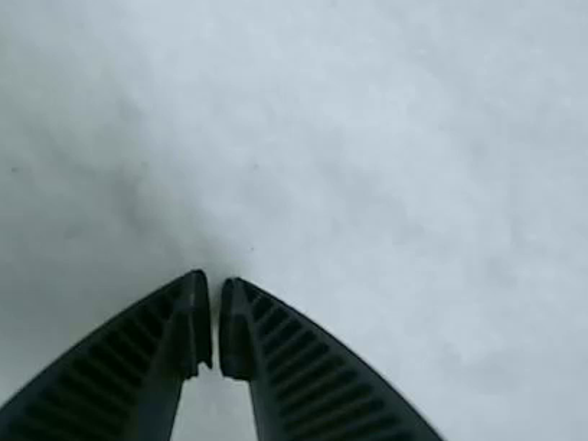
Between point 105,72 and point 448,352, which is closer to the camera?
point 105,72

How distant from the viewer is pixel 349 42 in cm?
12.9

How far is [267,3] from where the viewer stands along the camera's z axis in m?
0.124

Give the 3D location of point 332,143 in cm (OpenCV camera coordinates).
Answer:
(0.8, -1.6, 13.7)

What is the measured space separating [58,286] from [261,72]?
6.5cm

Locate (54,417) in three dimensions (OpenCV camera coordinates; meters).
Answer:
(-0.034, 0.028, 0.090)

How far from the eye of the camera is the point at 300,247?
14.6 centimetres

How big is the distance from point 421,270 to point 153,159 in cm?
6.5

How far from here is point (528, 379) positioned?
16.6 cm

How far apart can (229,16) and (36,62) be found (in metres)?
0.039

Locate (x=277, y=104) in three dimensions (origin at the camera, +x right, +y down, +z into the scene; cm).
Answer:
(-0.3, -2.4, 13.2)

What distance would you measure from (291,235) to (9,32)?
0.071 m

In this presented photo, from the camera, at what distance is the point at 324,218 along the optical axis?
0.144 meters

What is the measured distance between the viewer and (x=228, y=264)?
0.145 metres

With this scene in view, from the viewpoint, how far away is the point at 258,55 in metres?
0.128

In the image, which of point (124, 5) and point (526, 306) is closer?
point (124, 5)

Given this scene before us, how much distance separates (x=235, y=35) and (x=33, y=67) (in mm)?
40

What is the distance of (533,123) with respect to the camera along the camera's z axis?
0.458 ft

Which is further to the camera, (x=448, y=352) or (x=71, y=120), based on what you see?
(x=448, y=352)

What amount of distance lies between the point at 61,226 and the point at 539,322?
0.363ft

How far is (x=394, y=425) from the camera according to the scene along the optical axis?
93mm
